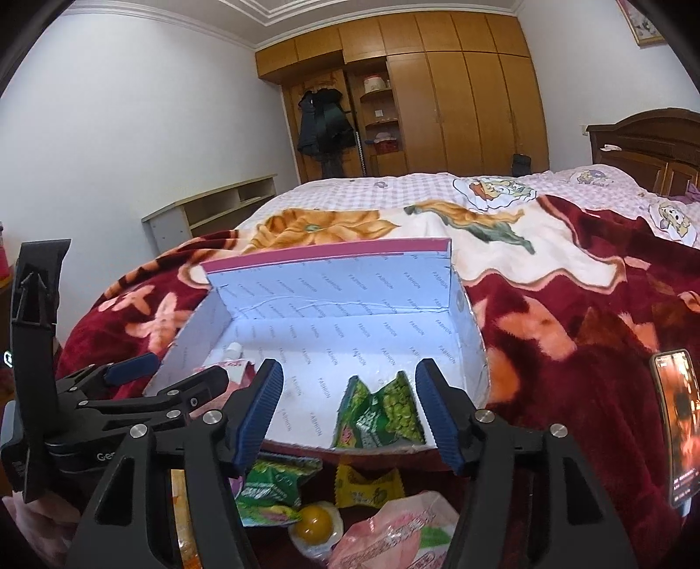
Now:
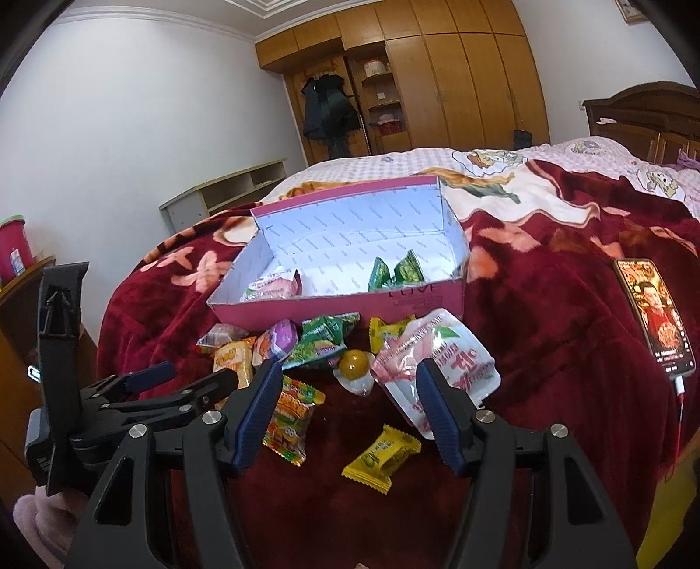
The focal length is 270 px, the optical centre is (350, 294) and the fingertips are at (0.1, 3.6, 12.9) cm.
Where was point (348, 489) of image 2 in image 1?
out of view
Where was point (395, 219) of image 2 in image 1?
[384, 291]
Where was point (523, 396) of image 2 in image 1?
out of view
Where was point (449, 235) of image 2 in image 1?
[457, 322]
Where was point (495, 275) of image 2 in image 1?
[515, 397]
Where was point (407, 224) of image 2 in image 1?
[401, 298]
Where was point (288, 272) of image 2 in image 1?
[238, 363]
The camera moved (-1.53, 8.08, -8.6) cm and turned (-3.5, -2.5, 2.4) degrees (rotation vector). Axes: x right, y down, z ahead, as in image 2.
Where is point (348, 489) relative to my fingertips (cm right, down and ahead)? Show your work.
Match in image 1: out of view, so can't triangulate
Depth by eye ≈ 13.9 cm
Right of the camera ≈ -0.1 cm
Down from the camera ≈ 12.4 cm
Offset = (right, down, depth) - fingertips = (-0.1, 12.4, 13.9) - (0.1, 3.6, 12.9) = (-0.2, 8.8, 1.0) cm
Between the fingers? no
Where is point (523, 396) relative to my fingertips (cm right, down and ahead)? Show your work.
Match in image 1: out of view, so can't triangulate
Depth by eye ≈ 14.5 cm
Right of the camera ≈ 11.7 cm
Down from the camera ≈ 6.9 cm
Offset = (right, down, depth) - fingertips = (11.7, 6.9, 14.5) - (0.1, 3.6, 12.9) = (11.6, 3.3, 1.6) cm
Between the fingers? no
